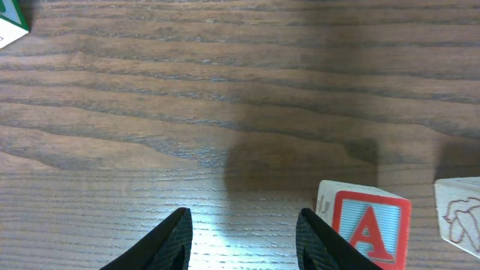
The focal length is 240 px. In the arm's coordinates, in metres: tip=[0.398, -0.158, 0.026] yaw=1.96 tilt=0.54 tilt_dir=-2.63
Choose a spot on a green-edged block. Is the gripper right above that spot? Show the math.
Green-edged block: pixel (13, 28)
Going straight down, the gripper lands at: (245, 203)
Offset right in the image ≈ -0.135 m
Offset up in the image ≈ 0.096 m
Image right, in the arm's axes = (cos(yaw), sin(yaw)) = (cos(1.96), sin(1.96)) = (-0.379, 0.925)
Image up, in the arm's axes = (-sin(yaw), cos(yaw)) = (-0.925, -0.379)
Move = offset right · image right + offset up · image up = -0.135 · (-0.379, 0.925) + 0.096 · (-0.925, -0.379) = (-0.038, -0.161) m
Goal = tip + move = (0.398, -0.158) + (-0.038, -0.161) = (0.360, -0.319) m
Length of the move = √((-0.038)² + (-0.161)²) = 0.165 m
Lined up (within 0.02 m)? 0.165 ≥ 0.02, so no
